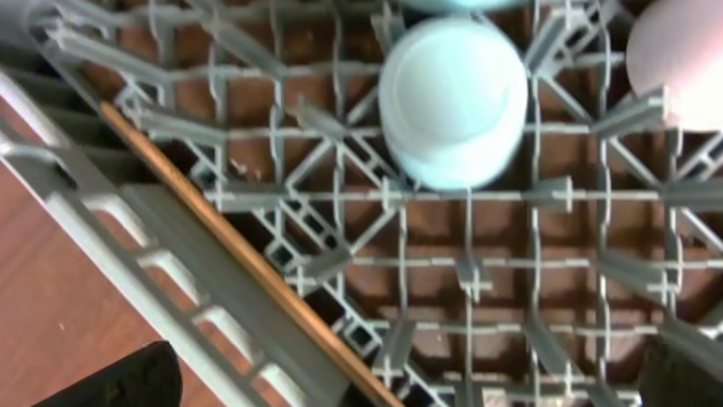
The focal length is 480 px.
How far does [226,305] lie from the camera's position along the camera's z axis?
250 millimetres

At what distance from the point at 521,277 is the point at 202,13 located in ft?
0.795

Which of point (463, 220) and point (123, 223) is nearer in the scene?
point (123, 223)

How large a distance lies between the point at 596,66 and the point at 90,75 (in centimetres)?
31.8

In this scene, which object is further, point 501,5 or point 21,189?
point 21,189

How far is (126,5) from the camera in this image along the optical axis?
0.321 m

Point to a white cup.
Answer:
(451, 100)

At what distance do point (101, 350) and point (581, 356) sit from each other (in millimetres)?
310

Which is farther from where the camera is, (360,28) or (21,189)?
(21,189)

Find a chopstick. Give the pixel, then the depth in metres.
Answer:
(252,262), 0.280 metres

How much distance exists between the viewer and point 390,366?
206 mm

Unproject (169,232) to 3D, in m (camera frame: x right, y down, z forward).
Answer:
(-0.102, 0.015, 0.262)

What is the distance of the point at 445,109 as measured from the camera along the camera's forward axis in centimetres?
17.9

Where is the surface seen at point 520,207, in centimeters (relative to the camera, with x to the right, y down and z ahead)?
(9.5, 0.2, 27.7)

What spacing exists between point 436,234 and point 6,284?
29.6 centimetres

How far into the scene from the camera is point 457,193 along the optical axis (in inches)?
10.55

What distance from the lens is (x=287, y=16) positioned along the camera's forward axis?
28.9cm

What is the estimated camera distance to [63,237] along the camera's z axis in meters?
0.335

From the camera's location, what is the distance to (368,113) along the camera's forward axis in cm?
28.4
